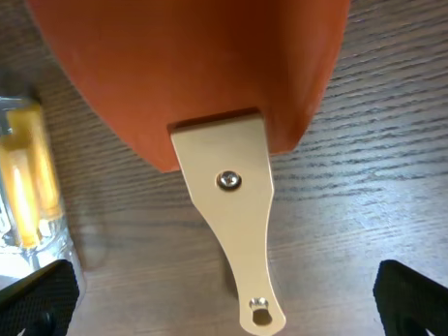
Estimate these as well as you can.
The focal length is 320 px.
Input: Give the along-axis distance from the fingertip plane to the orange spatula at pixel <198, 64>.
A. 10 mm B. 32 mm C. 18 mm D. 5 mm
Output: B
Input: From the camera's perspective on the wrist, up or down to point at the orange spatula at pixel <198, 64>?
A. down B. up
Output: B
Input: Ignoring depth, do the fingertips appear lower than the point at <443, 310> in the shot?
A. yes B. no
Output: B
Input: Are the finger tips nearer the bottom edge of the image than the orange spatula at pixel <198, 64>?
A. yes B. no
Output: A
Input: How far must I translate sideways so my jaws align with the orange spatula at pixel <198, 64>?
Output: Left: 8 mm
